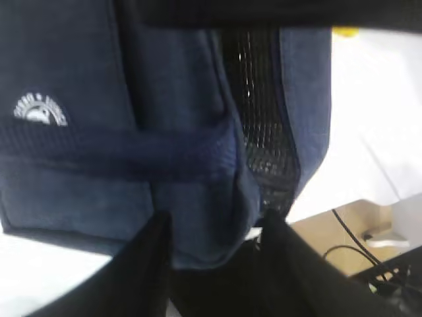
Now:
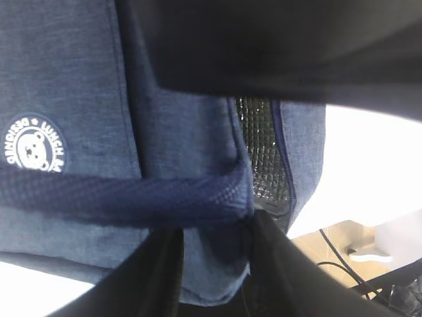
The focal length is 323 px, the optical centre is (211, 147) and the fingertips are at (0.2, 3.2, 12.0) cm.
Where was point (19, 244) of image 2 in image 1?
[35, 218]
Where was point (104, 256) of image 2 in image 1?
[112, 227]
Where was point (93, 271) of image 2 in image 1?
[103, 242]
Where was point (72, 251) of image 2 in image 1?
[83, 224]
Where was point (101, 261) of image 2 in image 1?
[110, 233]
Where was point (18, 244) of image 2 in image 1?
[34, 218]
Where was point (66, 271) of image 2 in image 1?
[78, 245]
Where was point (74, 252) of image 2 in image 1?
[85, 225]
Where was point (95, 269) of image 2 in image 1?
[105, 240]
